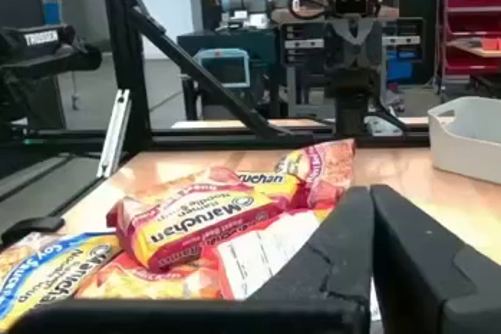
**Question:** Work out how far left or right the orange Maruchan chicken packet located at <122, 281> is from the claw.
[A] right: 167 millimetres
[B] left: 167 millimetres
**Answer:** B

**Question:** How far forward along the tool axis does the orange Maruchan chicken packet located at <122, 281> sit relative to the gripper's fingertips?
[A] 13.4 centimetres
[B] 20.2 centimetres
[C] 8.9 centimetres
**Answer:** B

